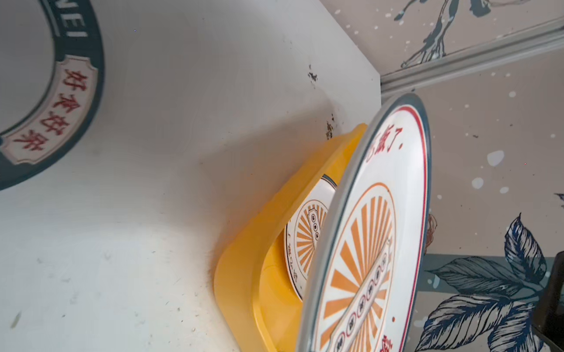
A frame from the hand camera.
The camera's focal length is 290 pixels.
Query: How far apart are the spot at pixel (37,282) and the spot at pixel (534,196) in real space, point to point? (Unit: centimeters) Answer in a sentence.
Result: The spot at pixel (534,196) lies at a distance from the spot at pixel (37,282) of about 77.3 centimeters.
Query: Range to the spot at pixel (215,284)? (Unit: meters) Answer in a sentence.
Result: From the viewpoint of this photo, the spot at pixel (215,284) is 0.266 meters away.
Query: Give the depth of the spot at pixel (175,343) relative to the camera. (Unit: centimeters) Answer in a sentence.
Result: From the viewpoint of this photo, the spot at pixel (175,343) is 24.3 centimeters away.
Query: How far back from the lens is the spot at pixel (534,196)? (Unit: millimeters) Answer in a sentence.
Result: In camera coordinates, the spot at pixel (534,196) has a depth of 579 millimeters.
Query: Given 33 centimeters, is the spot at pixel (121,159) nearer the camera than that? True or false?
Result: True.
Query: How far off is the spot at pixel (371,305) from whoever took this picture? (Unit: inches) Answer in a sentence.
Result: The depth of the spot at pixel (371,305) is 6.7 inches.
